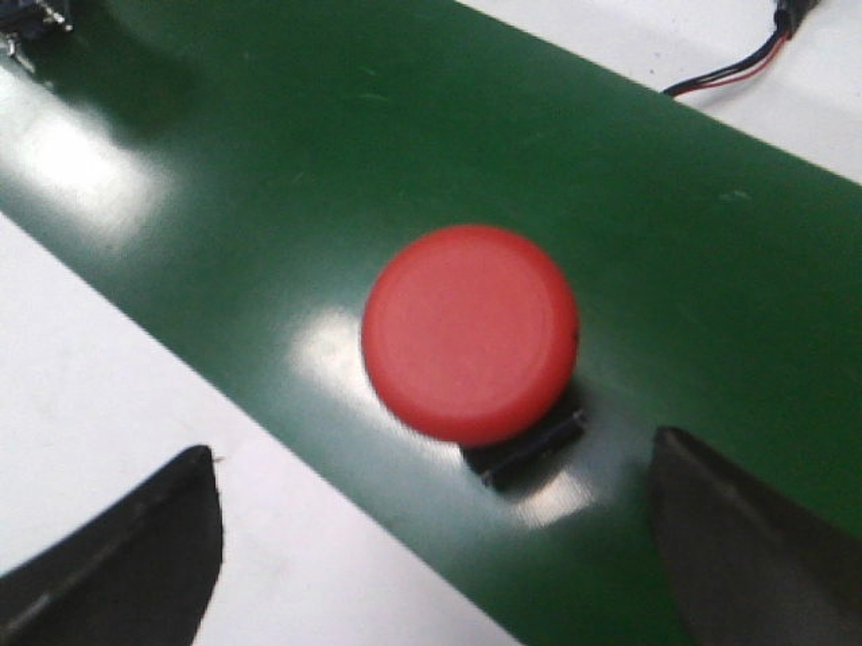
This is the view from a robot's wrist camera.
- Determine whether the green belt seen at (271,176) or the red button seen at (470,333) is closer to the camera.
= red button
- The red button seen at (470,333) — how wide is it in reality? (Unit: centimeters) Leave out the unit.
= 3.8
